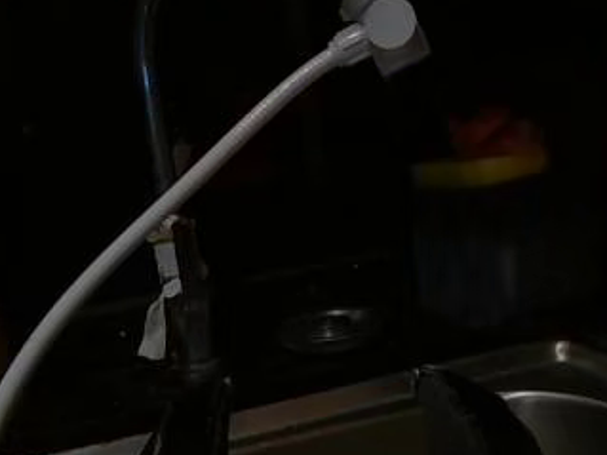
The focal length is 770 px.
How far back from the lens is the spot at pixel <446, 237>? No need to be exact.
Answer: Depth: 0.60 m.
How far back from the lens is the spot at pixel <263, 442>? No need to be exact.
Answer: Depth: 0.50 m.
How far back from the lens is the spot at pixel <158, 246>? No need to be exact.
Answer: Depth: 0.54 m.
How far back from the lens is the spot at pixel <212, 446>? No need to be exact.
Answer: Depth: 0.08 m.
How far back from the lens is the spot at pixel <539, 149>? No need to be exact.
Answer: Depth: 0.58 m.
